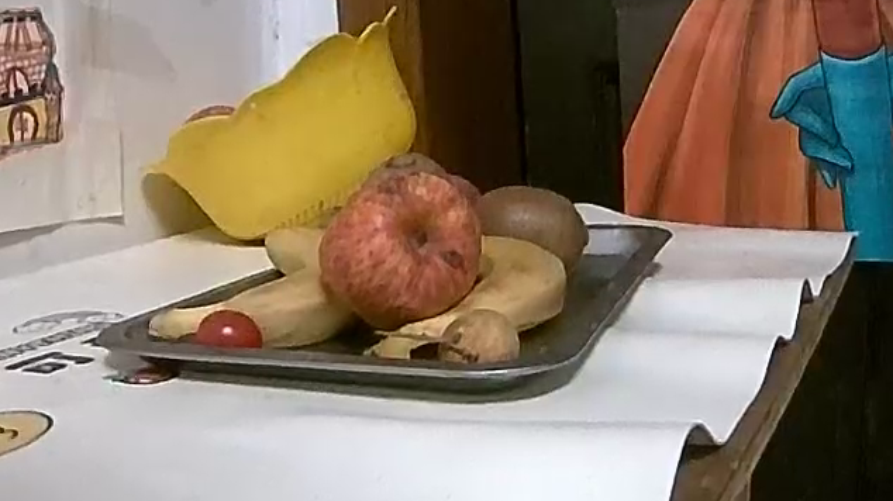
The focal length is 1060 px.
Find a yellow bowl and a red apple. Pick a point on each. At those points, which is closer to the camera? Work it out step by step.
Yellow bowl: pixel (285, 161), depth ≈ 69.7 cm
Red apple: pixel (402, 255), depth ≈ 41.2 cm
Compare the depths: 41.2 < 69.7
Closer to the camera: red apple
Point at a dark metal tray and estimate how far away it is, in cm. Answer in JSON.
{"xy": [558, 351], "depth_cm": 36.6}
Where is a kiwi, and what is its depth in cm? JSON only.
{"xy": [519, 204], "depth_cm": 53.8}
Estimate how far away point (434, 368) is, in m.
0.358
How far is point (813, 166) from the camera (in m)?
0.980
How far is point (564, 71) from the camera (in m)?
1.036
